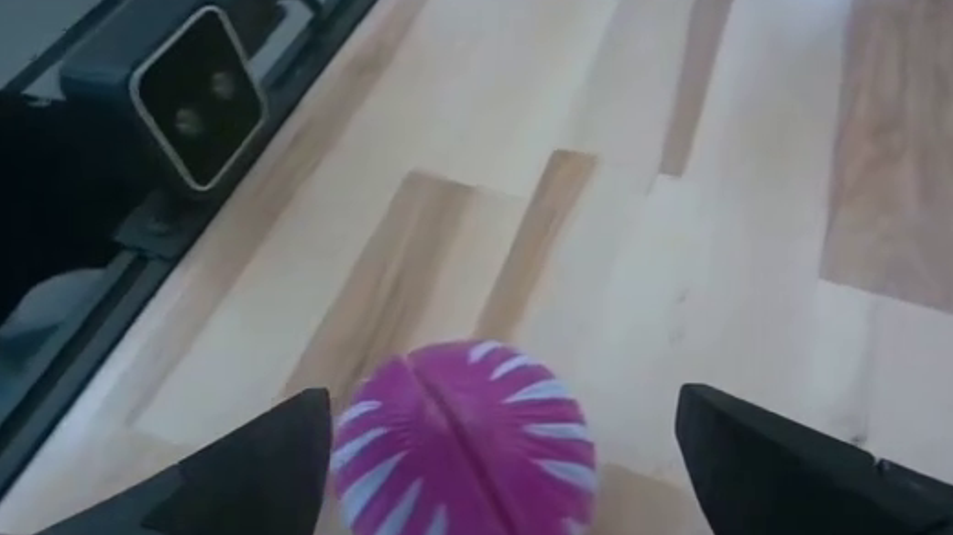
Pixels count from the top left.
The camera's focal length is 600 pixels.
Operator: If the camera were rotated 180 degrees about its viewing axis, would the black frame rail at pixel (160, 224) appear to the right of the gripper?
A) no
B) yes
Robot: B
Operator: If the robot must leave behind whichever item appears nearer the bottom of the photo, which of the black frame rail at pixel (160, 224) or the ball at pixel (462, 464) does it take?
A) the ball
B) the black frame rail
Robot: B
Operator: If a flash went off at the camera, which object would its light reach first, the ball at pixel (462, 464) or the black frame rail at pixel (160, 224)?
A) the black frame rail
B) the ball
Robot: B
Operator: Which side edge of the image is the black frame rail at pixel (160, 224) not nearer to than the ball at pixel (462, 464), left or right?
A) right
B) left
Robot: A
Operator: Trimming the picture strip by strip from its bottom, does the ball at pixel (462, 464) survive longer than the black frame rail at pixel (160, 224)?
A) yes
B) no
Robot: B
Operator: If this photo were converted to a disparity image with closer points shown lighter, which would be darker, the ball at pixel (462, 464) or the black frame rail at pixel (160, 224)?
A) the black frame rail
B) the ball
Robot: A
